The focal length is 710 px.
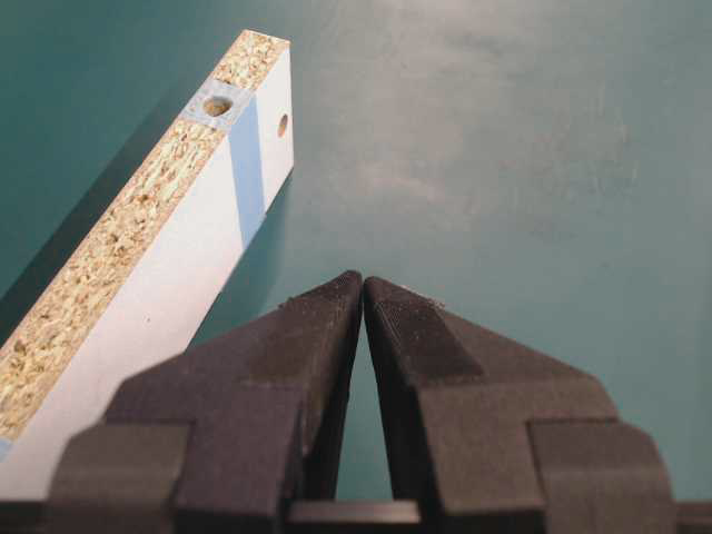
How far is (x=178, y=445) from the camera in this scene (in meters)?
0.070

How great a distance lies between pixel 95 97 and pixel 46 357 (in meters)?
0.154

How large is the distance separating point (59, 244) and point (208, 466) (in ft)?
0.588

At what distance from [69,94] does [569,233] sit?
191 mm

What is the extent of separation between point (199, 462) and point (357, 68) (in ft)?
0.785

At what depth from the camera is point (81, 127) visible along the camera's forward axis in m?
0.260

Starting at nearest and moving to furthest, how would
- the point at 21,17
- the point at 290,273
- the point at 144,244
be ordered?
the point at 144,244
the point at 290,273
the point at 21,17

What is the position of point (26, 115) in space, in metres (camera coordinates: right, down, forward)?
(-0.118, -0.055, 0.262)

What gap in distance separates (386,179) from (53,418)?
14.4cm

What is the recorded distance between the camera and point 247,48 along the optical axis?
208mm

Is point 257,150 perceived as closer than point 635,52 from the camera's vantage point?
Yes

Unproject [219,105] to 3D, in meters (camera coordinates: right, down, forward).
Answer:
(-0.034, -0.043, 0.195)

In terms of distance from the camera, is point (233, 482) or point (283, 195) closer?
point (233, 482)

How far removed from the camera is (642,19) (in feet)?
1.032

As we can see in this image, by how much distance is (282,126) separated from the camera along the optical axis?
0.229 metres

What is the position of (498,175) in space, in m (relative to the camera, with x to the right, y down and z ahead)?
(0.056, -0.031, 0.254)

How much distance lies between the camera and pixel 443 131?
0.266 m

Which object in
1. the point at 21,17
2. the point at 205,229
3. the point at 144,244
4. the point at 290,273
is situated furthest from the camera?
the point at 21,17

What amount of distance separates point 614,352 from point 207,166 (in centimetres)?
13.1

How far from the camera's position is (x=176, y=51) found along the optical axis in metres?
0.287

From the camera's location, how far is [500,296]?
0.730ft

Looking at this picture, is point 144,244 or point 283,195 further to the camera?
point 283,195

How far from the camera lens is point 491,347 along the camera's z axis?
3.70 inches
